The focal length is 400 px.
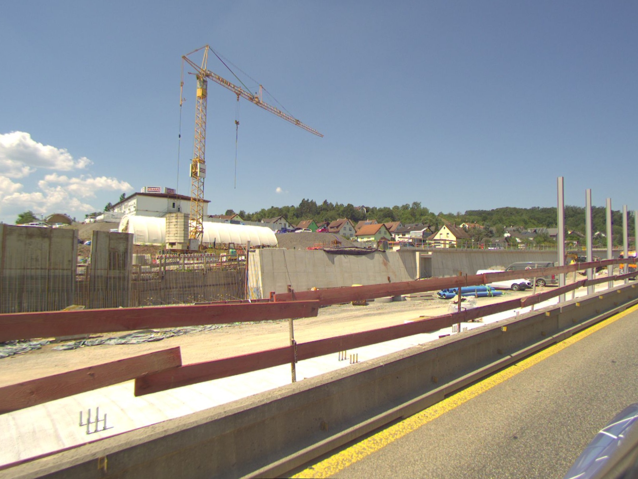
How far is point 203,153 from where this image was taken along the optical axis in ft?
154

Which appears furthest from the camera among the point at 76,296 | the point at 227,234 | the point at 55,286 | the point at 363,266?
the point at 227,234

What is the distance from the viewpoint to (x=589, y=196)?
895 inches

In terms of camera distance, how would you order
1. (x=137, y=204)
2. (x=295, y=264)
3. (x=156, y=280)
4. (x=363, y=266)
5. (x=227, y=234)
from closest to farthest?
(x=156, y=280) → (x=295, y=264) → (x=363, y=266) → (x=227, y=234) → (x=137, y=204)

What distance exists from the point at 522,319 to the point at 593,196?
41.1 ft

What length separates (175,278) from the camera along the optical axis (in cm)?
3099

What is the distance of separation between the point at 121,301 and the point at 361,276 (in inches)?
915

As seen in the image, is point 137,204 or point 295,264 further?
point 137,204

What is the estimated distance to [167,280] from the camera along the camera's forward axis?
3050cm

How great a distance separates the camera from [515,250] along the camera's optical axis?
7168 cm

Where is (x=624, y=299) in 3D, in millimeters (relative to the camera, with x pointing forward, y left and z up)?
(9386, -6847, -1300)

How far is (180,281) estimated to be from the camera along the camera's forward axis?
3128 cm

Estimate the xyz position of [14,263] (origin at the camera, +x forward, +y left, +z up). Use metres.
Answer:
(22.44, 18.09, -1.37)

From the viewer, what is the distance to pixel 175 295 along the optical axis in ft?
102

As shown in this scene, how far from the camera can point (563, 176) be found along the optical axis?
63.4 feet

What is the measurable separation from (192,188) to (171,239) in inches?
269

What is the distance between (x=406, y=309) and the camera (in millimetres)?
23227

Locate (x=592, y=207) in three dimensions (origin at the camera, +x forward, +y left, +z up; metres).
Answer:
(22.71, -14.98, 1.68)

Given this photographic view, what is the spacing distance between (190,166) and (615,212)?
4003cm

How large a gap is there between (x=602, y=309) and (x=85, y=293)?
93.5ft

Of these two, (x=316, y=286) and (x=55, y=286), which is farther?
(x=316, y=286)

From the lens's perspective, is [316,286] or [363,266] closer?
[316,286]

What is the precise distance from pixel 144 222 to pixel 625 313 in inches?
2316
